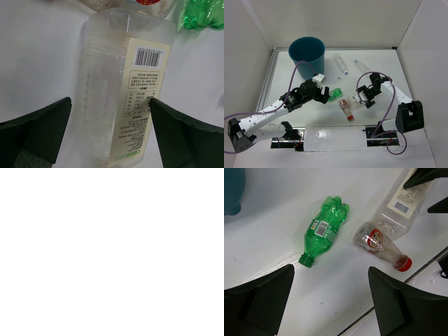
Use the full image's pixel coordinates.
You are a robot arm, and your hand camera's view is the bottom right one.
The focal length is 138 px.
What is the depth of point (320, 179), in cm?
34.1
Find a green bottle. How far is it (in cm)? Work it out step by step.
Position in the image: (325, 231)
Endpoints: (304, 265), (341, 198)
Size in pixels = sqrt((341 - 304)^2 + (265 - 198)^2) = 77 px
Real size ≈ 16.0 cm
Distance = focal length * real size / size in pixels = 138 * 16.0 / 77 = 28.7 cm
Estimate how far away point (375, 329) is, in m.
0.329
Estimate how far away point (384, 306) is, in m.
0.099
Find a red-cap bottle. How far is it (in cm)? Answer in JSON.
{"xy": [381, 245], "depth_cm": 29.0}
